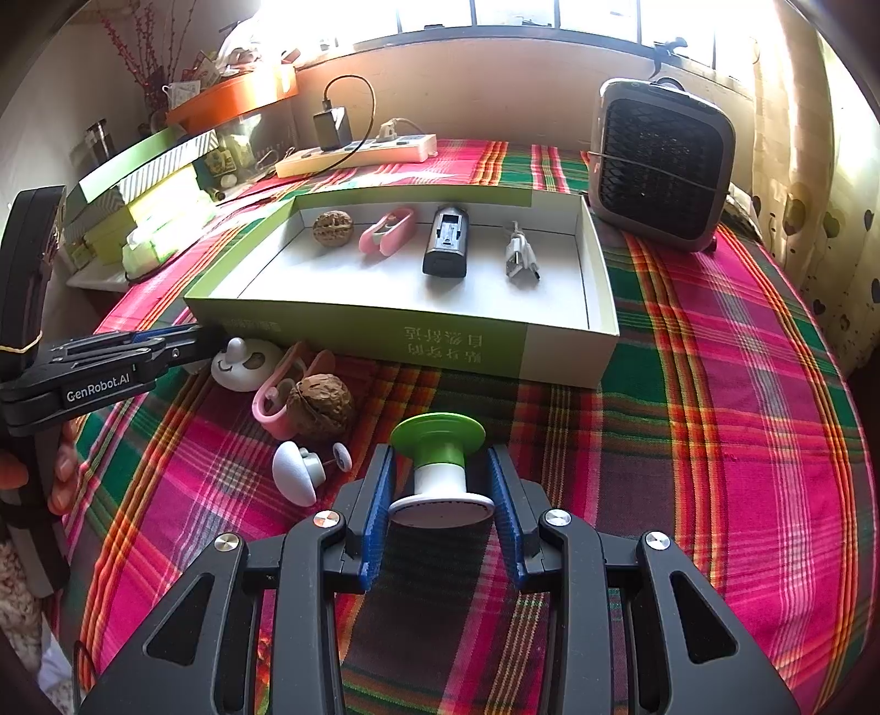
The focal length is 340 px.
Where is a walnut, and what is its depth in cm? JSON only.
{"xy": [319, 403], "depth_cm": 12.3}
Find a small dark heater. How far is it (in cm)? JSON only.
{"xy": [661, 157], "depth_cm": 17.0}
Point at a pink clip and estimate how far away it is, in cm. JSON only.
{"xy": [395, 227], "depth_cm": 22.2}
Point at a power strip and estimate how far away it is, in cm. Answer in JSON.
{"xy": [405, 150], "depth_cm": 37.9}
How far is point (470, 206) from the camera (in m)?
0.236
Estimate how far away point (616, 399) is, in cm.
14.1
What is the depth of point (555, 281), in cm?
19.5
